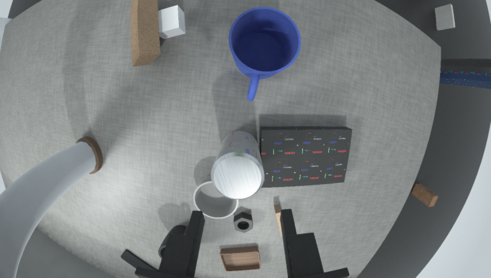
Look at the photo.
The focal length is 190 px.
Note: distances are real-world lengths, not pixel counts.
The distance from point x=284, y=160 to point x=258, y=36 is 219 mm.
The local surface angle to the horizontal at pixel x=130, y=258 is 0 degrees.
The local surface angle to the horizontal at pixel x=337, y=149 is 0 degrees.
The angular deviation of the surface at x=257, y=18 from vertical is 0 degrees.
